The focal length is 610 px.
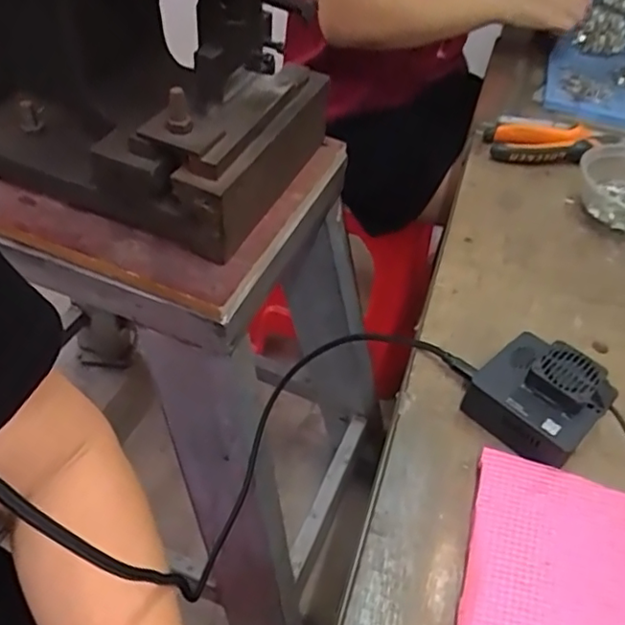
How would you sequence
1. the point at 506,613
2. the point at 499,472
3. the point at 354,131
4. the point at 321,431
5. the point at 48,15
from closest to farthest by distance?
the point at 506,613
the point at 499,472
the point at 48,15
the point at 354,131
the point at 321,431

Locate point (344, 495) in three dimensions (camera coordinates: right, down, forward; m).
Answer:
(0.056, 0.321, 1.056)

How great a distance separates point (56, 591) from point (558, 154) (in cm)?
58.7

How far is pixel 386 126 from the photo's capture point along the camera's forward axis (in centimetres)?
87.1

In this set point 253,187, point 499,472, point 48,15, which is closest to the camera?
point 499,472

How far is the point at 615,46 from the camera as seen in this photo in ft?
2.65

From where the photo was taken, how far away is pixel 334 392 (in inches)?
41.80

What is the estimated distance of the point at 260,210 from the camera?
63.9 cm

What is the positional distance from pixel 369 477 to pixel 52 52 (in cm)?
86.2

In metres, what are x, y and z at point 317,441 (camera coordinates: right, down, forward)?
(0.011, 0.259, 1.214)

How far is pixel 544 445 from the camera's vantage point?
1.240ft

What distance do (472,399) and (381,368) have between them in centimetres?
78.1

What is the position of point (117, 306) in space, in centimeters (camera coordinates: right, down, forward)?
(-18.1, -0.5, 58.0)

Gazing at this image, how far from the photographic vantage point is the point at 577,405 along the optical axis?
15.00 inches

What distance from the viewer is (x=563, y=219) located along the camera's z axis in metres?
0.60

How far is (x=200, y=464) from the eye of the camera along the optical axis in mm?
691

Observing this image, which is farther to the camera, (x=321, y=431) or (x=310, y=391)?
(x=321, y=431)

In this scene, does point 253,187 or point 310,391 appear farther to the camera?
point 310,391

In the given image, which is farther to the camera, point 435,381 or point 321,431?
point 321,431

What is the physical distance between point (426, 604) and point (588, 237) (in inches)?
15.36

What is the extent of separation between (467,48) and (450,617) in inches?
31.95

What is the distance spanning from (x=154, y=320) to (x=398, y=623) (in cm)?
35.2

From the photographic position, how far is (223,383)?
1.983 feet
